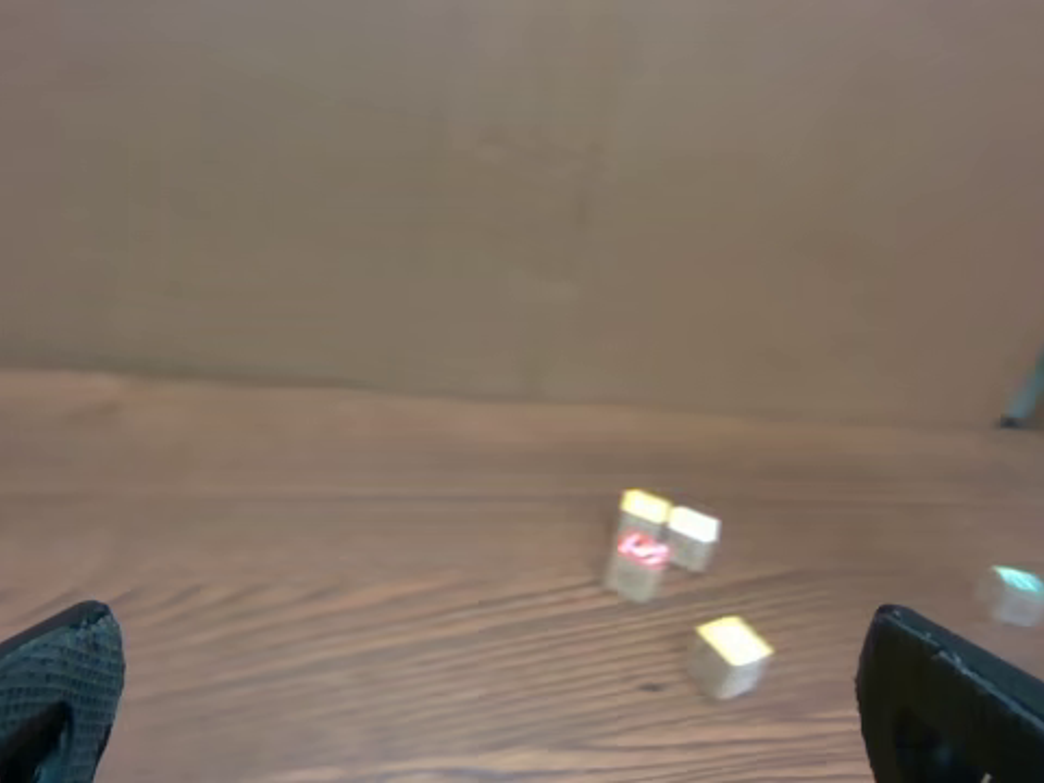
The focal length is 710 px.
The width across the block seen at (731, 653) works out to 0.045 meters.
The block seen at (731, 653) is at a depth of 0.391 meters.
